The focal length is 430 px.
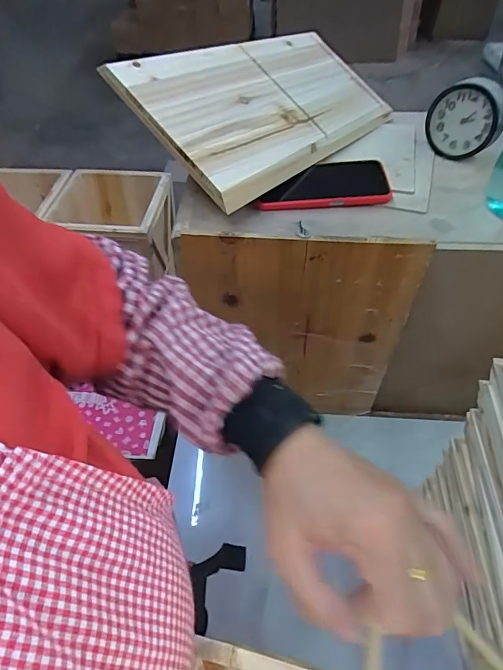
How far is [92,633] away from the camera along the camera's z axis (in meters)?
0.148

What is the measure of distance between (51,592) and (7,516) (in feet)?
0.097

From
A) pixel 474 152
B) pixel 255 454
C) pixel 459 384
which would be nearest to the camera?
pixel 255 454

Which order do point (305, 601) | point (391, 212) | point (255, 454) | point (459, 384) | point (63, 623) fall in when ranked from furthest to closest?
point (459, 384)
point (391, 212)
point (255, 454)
point (305, 601)
point (63, 623)

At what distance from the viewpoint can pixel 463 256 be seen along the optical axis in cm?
48.5

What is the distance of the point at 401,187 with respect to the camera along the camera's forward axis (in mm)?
543

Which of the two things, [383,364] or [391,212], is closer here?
[391,212]

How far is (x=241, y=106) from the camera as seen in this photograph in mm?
529

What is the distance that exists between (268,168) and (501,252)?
0.282 meters

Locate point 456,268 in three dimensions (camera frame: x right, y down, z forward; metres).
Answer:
(0.240, -0.078, 0.503)

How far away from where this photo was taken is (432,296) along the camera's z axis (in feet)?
1.778

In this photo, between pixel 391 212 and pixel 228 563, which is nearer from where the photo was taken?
pixel 228 563

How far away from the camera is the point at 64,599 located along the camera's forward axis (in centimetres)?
14.6

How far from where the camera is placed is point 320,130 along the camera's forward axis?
0.560 m

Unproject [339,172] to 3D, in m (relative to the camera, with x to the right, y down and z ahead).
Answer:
(0.117, -0.215, 0.569)

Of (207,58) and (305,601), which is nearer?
(305,601)

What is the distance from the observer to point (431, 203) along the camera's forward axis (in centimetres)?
52.9

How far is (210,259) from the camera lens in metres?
0.511

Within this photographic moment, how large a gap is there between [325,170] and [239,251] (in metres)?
0.178

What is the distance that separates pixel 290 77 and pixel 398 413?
0.561 meters

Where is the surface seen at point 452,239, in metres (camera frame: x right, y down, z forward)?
(0.226, -0.107, 0.482)

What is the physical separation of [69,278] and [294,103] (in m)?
0.436

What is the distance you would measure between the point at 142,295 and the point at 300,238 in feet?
0.726
